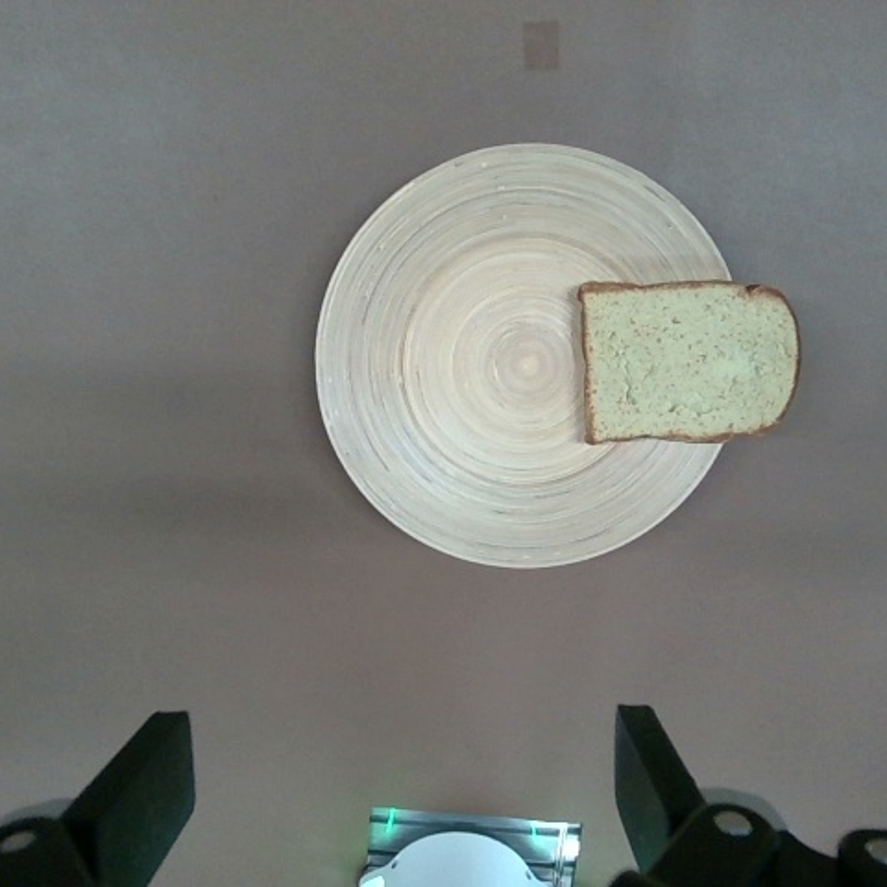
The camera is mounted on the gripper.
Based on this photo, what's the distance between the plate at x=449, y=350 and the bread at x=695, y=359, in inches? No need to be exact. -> 7
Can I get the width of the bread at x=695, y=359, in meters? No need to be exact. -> 0.14
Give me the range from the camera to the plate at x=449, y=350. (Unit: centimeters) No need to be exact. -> 54
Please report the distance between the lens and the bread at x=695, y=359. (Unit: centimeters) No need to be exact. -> 49
